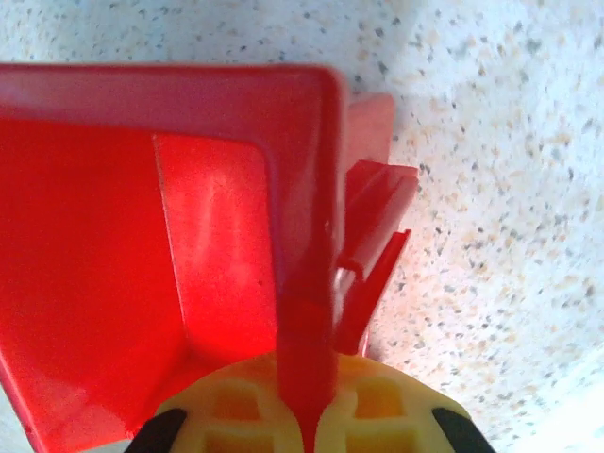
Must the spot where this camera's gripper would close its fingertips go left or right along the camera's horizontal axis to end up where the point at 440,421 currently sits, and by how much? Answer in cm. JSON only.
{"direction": "right", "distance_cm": 2.0}

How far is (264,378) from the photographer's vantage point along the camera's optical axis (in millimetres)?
73

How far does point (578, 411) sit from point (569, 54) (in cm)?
12.0

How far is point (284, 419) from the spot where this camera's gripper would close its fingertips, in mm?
34

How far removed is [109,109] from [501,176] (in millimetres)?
112

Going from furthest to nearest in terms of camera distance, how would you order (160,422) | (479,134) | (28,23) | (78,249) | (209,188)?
(28,23) → (209,188) → (78,249) → (479,134) → (160,422)

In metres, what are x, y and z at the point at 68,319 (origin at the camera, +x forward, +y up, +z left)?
(0.139, -0.034, 0.089)

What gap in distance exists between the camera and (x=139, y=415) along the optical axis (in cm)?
17.6

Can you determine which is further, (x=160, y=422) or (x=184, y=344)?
(x=184, y=344)

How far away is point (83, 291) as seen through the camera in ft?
0.47

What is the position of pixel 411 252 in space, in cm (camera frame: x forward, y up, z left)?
(13.9, -0.8, -4.1)

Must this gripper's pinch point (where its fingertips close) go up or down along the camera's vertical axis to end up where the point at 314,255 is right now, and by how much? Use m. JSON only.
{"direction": "up", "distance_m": 0.031}

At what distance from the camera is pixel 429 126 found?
0.404ft

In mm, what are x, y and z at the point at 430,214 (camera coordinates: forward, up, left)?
(132, 6, -45)

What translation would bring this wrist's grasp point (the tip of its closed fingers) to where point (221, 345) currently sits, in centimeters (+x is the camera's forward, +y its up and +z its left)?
(9.6, -2.5, 4.3)

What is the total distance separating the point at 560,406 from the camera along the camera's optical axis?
132 millimetres

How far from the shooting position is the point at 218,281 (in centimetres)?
17.5

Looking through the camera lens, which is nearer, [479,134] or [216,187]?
[479,134]

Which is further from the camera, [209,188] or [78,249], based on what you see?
[209,188]

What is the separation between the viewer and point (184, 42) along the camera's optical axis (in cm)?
15.2

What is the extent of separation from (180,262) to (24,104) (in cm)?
11.7

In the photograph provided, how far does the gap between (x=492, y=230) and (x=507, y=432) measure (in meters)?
0.08

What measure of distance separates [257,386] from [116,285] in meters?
0.11

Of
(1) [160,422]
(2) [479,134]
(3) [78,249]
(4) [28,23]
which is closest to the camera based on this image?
(1) [160,422]

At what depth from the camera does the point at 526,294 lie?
126mm

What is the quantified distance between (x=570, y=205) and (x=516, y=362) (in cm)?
6.1

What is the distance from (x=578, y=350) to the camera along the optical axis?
12.4 cm
